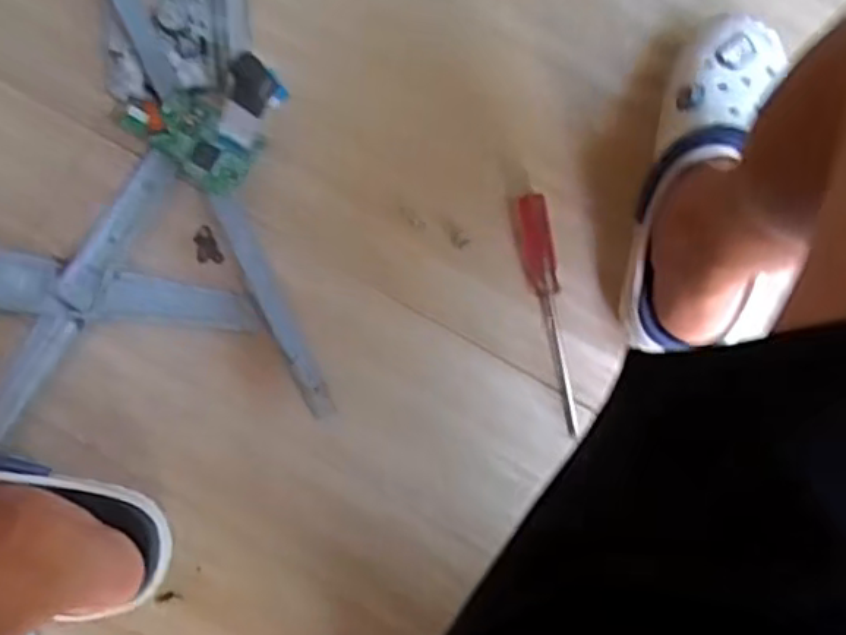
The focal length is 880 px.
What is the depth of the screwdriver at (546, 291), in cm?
68.3
